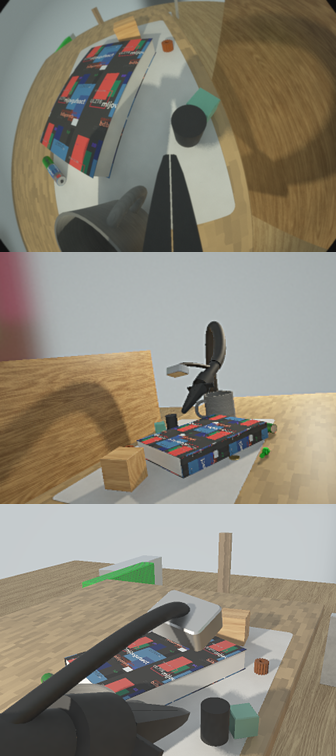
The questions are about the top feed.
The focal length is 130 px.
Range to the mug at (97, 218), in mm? The camera is separated from the mug at (97, 218) by 65 mm.
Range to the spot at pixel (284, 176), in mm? The camera is separated from the spot at pixel (284, 176) by 315 mm.
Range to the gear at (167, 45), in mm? The camera is separated from the gear at (167, 45) by 201 mm.
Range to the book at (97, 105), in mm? The camera is separated from the book at (97, 105) by 146 mm.
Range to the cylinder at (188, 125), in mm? The camera is separated from the cylinder at (188, 125) by 111 mm.
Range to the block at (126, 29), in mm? The camera is separated from the block at (126, 29) by 217 mm.
